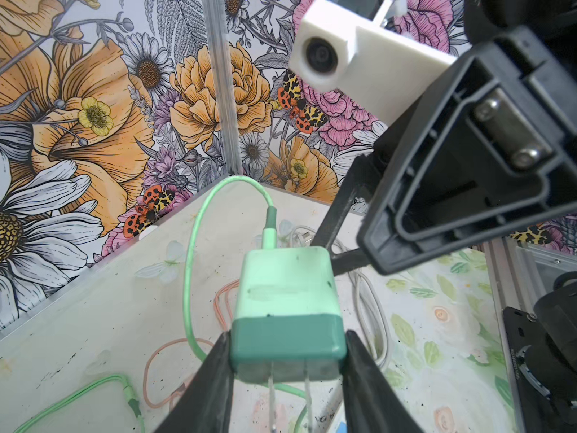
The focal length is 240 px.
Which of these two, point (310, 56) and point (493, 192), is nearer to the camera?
point (493, 192)

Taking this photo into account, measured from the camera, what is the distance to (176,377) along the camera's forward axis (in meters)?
0.351

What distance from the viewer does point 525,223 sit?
8.5 cm

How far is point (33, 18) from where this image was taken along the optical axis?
1.147 ft

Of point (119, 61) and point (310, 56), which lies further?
point (119, 61)

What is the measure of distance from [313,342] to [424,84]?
0.122 m

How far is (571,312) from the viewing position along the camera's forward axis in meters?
0.277

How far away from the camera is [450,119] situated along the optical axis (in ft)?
0.282

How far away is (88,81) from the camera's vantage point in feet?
1.409

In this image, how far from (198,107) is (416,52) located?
0.663 m

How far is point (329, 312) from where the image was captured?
89 mm

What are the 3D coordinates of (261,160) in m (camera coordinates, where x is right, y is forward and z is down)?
(-0.088, 0.793, -0.173)

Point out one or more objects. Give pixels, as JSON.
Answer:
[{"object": "green cable", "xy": [194, 232]}]

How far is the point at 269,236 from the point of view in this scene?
5.16 inches

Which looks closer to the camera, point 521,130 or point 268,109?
point 521,130

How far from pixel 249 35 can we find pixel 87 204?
0.520 metres

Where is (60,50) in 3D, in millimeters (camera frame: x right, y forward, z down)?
(-370, 384, -251)

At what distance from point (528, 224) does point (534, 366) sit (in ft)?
1.293
